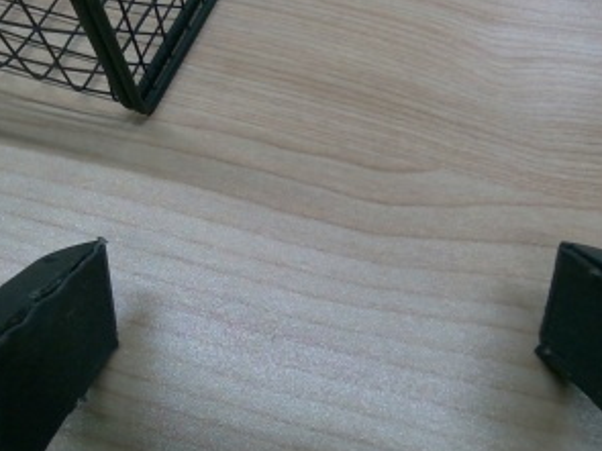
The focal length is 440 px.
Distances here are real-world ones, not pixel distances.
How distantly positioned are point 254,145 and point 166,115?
0.089ft

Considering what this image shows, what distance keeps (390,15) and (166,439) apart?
0.448 ft

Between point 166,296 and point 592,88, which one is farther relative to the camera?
point 592,88

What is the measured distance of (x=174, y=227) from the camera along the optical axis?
4.24 inches

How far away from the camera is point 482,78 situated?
132 millimetres

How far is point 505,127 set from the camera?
124 millimetres

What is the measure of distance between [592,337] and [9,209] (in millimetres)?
129

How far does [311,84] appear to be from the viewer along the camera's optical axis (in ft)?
0.425

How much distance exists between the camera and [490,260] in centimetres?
10.6

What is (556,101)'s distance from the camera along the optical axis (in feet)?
0.425

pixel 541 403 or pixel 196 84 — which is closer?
pixel 541 403

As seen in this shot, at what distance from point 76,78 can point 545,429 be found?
14.8cm

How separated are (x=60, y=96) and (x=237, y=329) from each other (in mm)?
86

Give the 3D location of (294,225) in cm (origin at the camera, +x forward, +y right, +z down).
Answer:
(10.9, -0.2, 0.0)

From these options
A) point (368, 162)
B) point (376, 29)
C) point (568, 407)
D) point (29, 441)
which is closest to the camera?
point (29, 441)

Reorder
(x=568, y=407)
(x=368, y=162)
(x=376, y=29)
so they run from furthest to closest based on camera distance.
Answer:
(x=376, y=29) > (x=368, y=162) > (x=568, y=407)

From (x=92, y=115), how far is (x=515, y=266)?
11.8cm

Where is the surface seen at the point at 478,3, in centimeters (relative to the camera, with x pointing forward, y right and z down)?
(14.8, 5.8, -7.3)

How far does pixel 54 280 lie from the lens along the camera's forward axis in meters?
0.068

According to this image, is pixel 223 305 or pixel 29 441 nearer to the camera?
pixel 29 441

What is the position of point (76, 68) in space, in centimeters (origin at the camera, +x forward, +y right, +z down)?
(13.0, -6.7, -4.7)

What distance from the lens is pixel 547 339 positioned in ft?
0.291

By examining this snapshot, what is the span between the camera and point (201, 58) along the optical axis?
13.3 centimetres
